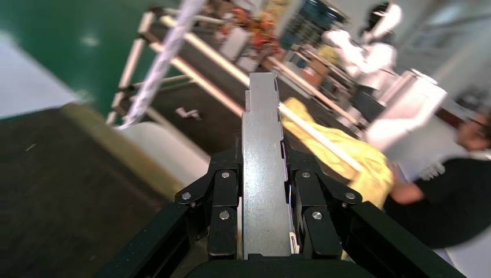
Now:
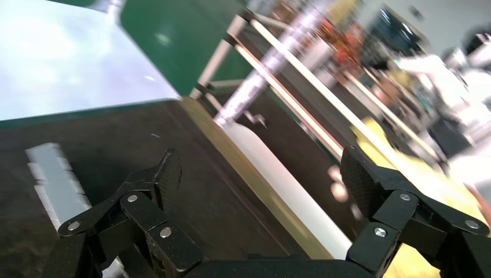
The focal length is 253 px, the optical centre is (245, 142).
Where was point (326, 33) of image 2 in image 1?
[241, 21]
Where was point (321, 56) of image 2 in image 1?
[239, 43]
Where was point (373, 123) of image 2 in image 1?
[295, 102]
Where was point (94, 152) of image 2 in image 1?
out of view
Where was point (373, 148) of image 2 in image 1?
[295, 126]
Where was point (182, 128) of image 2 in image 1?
[67, 136]
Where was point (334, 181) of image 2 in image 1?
hidden
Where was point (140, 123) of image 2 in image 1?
[10, 137]
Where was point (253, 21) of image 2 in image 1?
[163, 15]
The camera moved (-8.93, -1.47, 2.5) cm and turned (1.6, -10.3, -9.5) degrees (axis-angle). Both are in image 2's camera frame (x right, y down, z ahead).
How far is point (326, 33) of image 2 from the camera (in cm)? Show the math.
Match in image 1: (241, 21)
Lens distortion: small
Without the rotation = (241, 21) rotated by (-1.6, 10.3, 9.5) degrees = (306, 32)
Disparity in x = 306 - 326 = -20 px
Pixels from centre = 306 - 245 = 61 px
Depth = (focal length · move right - pixels from centre · move ahead) / disparity = (253 · (-8.93) - 61 · 2.5) / (-20) = (-2259.29 - 152.5) / (-20) = -2411.79 / (-20) = 120.6 cm
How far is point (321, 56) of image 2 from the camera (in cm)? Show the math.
Match in image 1: (239, 43)
Lens distortion: small
Without the rotation = (239, 43) rotated by (-1.6, 10.3, 9.5) degrees = (301, 54)
Disparity in x = 301 - 321 = -20 px
Pixels from centre = 301 - 245 = 56 px
Depth = (focal length · move right - pixels from centre · move ahead) / disparity = (253 · (-8.93) - 56 · 2.5) / (-20) = (-2259.29 - 140) / (-20) = -2399.29 / (-20) = 120.0 cm
